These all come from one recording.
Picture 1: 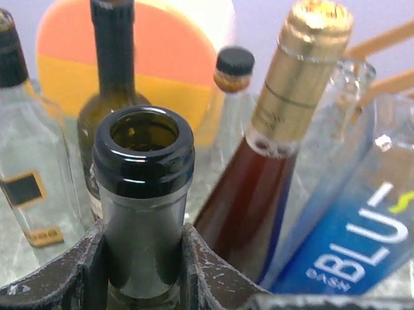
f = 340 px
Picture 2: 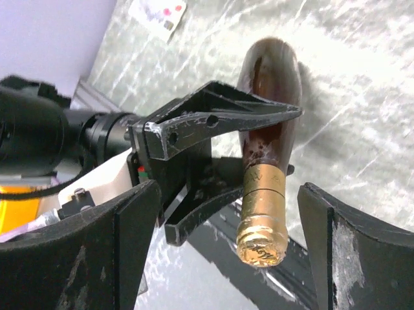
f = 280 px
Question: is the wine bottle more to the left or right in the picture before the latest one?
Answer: Left.

